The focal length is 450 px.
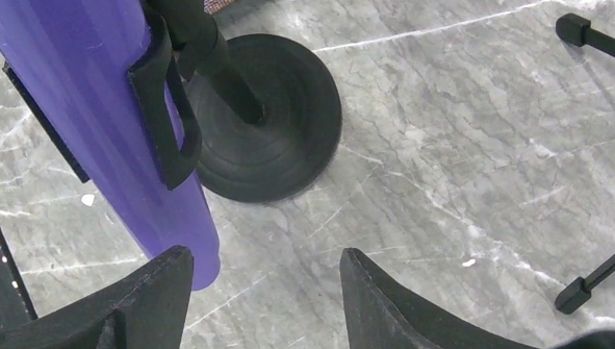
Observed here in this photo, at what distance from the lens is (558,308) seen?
267mm

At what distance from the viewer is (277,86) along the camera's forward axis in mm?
304

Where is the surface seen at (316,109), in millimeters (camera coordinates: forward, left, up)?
(300, -5, 42)

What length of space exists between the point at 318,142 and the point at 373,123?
0.128 feet

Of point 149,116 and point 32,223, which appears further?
point 32,223

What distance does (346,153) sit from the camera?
304 mm

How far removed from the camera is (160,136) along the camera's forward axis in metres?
0.136

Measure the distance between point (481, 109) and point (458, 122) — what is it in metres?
0.016

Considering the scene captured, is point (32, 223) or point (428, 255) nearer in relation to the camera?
point (428, 255)

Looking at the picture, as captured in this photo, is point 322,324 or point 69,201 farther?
point 69,201

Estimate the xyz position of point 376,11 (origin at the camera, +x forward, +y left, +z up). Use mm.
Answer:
(319, -46, 110)

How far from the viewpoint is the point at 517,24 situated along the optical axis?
1.008 feet

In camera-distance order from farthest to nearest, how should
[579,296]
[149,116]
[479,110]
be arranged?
[479,110]
[579,296]
[149,116]

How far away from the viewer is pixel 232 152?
0.984ft

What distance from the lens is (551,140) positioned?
0.960 feet

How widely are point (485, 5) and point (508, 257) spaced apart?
16.5 cm

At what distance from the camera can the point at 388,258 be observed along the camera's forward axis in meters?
0.290

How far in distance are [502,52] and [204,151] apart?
0.674 ft

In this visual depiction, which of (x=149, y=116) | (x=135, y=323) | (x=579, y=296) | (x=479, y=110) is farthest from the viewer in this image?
(x=479, y=110)

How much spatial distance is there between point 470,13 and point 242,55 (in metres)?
0.154

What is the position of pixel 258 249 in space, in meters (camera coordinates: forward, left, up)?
(0.299, 0.033, -0.050)

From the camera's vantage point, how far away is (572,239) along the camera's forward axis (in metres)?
0.281

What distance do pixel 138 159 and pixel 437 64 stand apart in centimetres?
23.0
